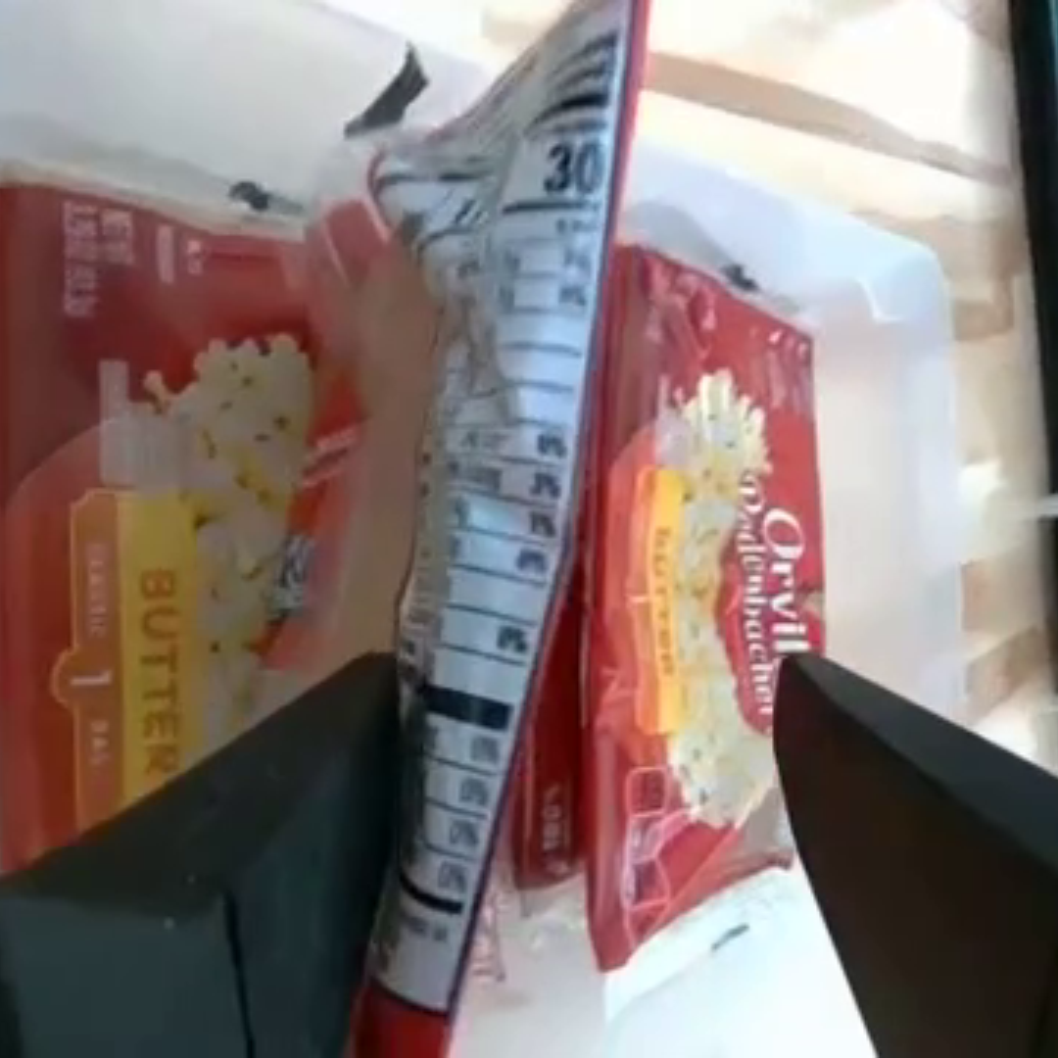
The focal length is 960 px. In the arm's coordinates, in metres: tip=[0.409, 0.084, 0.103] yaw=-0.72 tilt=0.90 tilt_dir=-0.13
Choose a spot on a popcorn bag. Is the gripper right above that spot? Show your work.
Popcorn bag: at (498, 501)
Going straight down, the gripper lands at: (223, 668)
Gap right in the picture ≈ -0.021 m (as if seen from straight overhead; perspective puts the point's pixel right of the landing spot)
Gap up in the picture ≈ 0.020 m
Picture right, in the arm's axes = (cos(yaw), sin(yaw)) = (cos(-0.72), sin(-0.72)) = (0.752, -0.659)
Picture up, in the arm's axes = (-sin(yaw), cos(yaw)) = (0.659, 0.752)
Move = gap right × picture right + gap up × picture up = -0.021 × (0.752, -0.659) + 0.020 × (0.659, 0.752) = (-0.003, 0.029) m
New position = tip + move = (0.409, 0.084) + (-0.003, 0.029) = (0.406, 0.113) m
Distance to move = √((-0.003)² + 0.029²) = 0.029 m
Lined up (within 0.02 m)? 0.029 ≥ 0.02, so no
